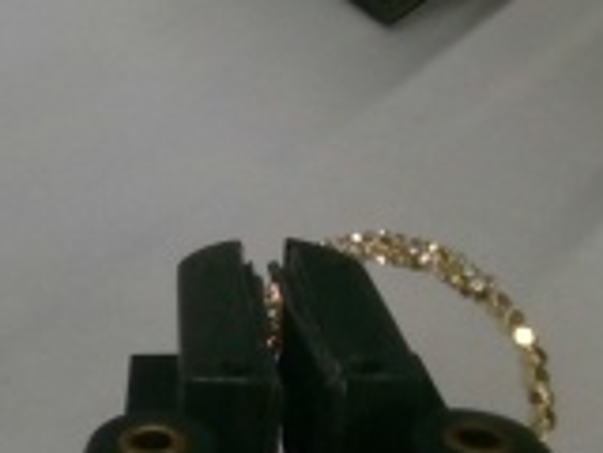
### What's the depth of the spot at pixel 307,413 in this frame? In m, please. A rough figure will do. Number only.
0.09

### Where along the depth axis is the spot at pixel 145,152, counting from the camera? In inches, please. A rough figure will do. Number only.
9

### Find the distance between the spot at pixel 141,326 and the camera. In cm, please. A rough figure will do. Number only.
19

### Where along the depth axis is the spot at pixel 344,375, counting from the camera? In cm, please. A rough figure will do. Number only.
8

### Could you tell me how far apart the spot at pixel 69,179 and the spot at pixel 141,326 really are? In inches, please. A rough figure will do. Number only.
2

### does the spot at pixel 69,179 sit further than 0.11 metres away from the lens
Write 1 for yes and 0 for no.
1

